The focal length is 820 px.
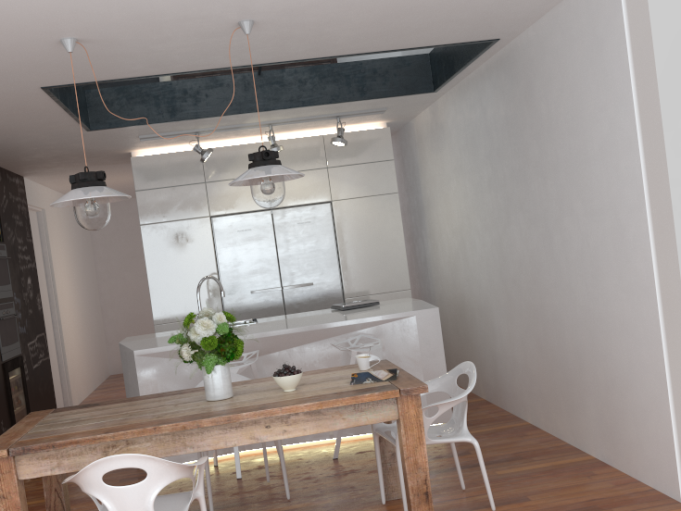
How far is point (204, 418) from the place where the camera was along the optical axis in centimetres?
343

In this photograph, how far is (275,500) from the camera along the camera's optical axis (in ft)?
15.2

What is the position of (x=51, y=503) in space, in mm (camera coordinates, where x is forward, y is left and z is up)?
(4128, 1475, -1264)

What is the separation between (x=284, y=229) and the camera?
759cm

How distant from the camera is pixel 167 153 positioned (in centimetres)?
744

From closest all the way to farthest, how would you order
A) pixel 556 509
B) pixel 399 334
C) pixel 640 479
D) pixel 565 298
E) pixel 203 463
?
pixel 203 463
pixel 556 509
pixel 640 479
pixel 565 298
pixel 399 334

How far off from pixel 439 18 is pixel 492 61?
124 cm

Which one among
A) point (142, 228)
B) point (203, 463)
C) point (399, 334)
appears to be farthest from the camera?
point (142, 228)

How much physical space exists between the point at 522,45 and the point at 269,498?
10.1 ft

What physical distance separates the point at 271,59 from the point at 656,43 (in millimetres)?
3295

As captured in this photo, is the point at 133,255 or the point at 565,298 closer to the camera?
the point at 565,298

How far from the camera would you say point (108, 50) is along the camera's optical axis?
4.12 m

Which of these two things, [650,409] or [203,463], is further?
[650,409]

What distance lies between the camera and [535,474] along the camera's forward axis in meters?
4.50

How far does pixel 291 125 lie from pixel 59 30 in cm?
366

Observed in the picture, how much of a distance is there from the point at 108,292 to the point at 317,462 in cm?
727

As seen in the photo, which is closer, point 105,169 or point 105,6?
point 105,6

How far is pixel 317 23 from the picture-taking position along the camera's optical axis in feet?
13.6

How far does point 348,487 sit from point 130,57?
2.66m

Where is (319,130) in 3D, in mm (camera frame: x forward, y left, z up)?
(7745, 201, 1177)

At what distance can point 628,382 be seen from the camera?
4160 millimetres

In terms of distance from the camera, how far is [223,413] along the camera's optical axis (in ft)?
11.5

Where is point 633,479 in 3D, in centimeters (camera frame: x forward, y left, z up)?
(422, -150, -115)
